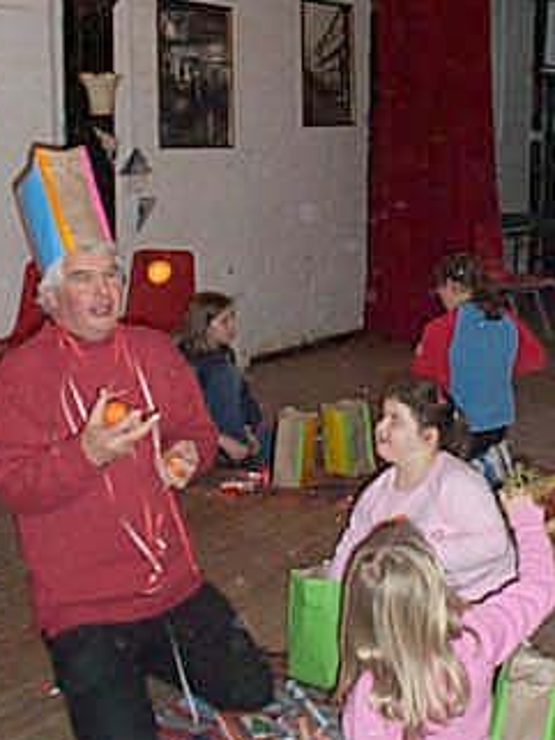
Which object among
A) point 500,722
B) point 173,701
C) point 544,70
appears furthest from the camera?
point 544,70

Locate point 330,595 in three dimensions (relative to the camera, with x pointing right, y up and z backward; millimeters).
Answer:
(141, -589, -3271)

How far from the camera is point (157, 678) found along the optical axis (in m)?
3.46

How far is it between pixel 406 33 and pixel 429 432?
663cm

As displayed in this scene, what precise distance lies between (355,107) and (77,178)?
689 cm

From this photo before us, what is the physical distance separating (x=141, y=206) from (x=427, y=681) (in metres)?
5.54

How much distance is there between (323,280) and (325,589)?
242 inches

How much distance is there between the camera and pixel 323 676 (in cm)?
340

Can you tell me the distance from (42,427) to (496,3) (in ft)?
31.9

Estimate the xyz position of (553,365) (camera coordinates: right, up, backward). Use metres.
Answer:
(1.88, 0.03, -8.27)

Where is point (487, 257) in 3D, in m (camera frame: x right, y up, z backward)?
(1.52, 0.82, -8.81)

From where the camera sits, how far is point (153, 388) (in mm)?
3279

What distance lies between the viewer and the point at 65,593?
3115 mm

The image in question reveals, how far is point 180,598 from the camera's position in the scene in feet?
10.8

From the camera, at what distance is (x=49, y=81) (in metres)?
6.61

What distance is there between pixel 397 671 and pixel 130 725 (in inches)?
42.7

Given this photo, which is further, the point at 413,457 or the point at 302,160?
the point at 302,160

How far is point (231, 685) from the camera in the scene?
3.26m

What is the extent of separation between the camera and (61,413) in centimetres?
310

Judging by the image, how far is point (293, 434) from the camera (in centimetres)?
537

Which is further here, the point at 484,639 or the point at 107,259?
the point at 107,259

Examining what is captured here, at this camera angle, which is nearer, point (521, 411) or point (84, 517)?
point (84, 517)

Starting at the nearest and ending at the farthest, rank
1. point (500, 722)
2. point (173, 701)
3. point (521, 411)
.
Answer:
point (500, 722), point (173, 701), point (521, 411)
